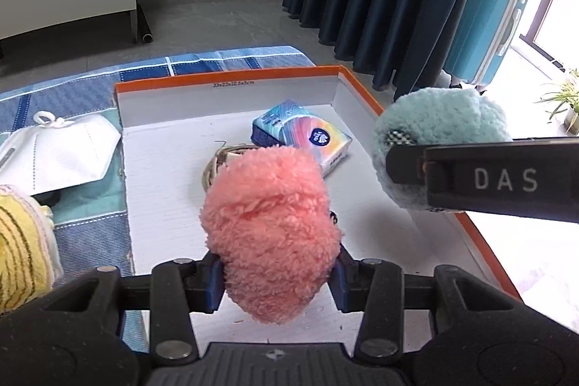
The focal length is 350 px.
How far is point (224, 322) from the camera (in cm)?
20.0
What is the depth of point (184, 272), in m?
0.099
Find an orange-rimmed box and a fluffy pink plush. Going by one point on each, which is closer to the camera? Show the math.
Orange-rimmed box: pixel (176, 120), depth ~ 32.0 cm
Fluffy pink plush: pixel (272, 231), depth ~ 10.8 cm
Compare the depths: 10.8 < 32.0
Closer: fluffy pink plush
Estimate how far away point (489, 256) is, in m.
0.208
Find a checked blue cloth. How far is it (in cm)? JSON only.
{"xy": [91, 231], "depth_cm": 22.9}
